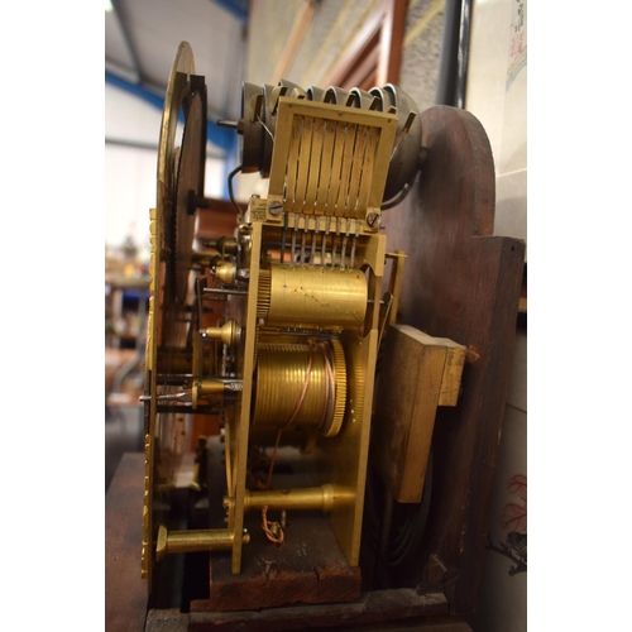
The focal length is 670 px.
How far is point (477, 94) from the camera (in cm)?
70.7
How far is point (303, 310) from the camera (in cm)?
56.0
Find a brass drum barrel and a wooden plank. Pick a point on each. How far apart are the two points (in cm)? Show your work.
Brass drum barrel: pixel (312, 296), depth: about 55.9 cm
Wooden plank: pixel (464, 315), depth: about 58.3 cm
Difference in the image plane: about 13.2 cm
Depth difference = 58.3 - 55.9 = 2.4 cm
Distance = sqrt(difference in the image plane^2 + depth difference^2) = sqrt(13.2^2 + 2.4^2) = 13.4 cm
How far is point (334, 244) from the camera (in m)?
0.595
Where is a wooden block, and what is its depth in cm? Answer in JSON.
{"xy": [408, 408], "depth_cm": 57.8}
